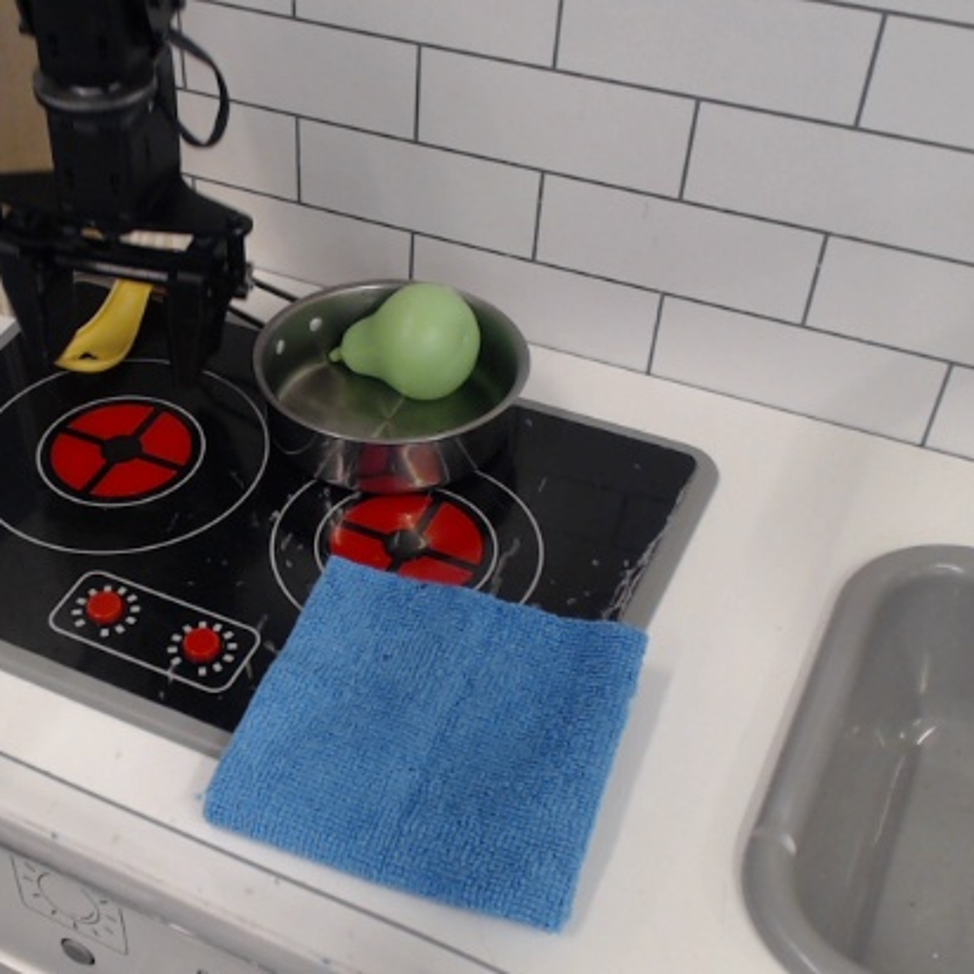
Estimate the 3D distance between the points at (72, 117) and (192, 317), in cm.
8.0
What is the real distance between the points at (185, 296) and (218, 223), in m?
0.028
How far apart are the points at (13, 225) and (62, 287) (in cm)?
3.6
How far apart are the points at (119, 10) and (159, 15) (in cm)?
1.9
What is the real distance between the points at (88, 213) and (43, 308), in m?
0.050
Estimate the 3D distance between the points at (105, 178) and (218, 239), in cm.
4.5
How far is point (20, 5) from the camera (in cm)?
44.6
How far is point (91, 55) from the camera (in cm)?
44.6
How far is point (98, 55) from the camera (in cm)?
44.5
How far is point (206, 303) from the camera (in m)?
0.495
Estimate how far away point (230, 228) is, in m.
0.481
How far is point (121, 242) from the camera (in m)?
0.508
